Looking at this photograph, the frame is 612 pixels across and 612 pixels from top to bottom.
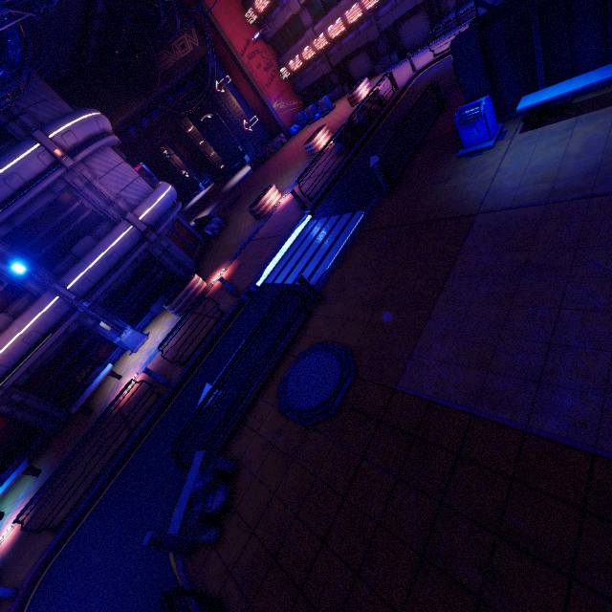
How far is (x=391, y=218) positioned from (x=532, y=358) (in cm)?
624

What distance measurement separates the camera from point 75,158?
47.7ft

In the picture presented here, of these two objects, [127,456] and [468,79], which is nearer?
[468,79]

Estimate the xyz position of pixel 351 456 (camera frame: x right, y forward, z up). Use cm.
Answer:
(82, 551, -271)

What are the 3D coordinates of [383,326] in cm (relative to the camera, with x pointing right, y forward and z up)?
(180, 705, -47)

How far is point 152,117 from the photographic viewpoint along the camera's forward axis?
27422mm

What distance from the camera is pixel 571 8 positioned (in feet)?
23.7

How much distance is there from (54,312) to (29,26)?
13.1 m

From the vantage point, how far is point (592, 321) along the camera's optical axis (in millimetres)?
4645

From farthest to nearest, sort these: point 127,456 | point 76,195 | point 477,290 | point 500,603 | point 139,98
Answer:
point 139,98 > point 76,195 > point 127,456 > point 477,290 > point 500,603

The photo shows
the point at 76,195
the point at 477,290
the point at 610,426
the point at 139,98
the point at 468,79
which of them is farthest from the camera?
the point at 139,98

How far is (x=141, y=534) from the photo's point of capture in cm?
762

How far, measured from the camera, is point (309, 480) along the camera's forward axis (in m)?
5.69

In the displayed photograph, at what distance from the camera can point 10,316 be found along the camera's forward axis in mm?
13953

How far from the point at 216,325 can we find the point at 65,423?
10.3m

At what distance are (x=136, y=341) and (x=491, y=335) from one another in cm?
1614

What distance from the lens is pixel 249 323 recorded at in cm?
1129

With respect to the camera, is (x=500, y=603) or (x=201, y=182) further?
(x=201, y=182)

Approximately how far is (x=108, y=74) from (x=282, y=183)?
14869 millimetres

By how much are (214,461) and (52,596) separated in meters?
6.52

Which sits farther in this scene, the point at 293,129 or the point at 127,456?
the point at 293,129

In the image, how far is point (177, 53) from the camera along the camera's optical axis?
24.8 metres

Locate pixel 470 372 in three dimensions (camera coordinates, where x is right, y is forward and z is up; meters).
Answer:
(2.82, 5.22, -1.13)
